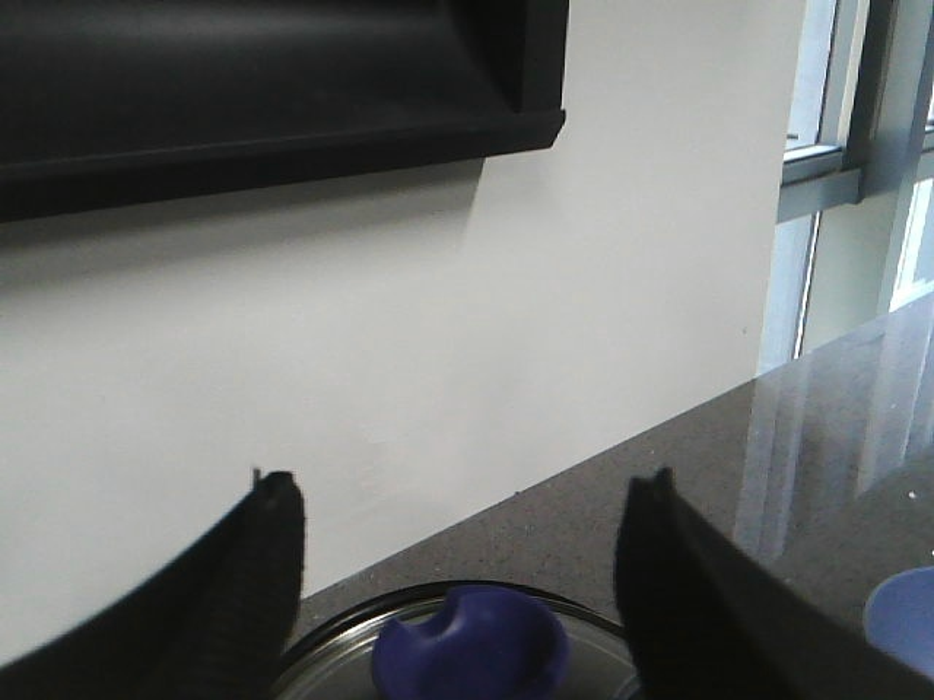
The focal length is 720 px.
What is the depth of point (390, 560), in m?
0.542
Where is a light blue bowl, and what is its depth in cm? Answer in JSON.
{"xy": [899, 605], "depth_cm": 42.0}
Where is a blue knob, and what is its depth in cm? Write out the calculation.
Position in the image: (493, 645)
Edge pixels: (377, 642), (566, 642)
Span in pixels = 566 - 377 = 189 px
Real span ≈ 6.0 cm
Distance = focal length * real span / span in pixels = 720 * 6.0 / 189 = 22.9 cm
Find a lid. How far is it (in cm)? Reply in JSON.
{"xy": [329, 664], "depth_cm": 28.9}
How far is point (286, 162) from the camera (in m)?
0.346
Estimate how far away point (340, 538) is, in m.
0.516
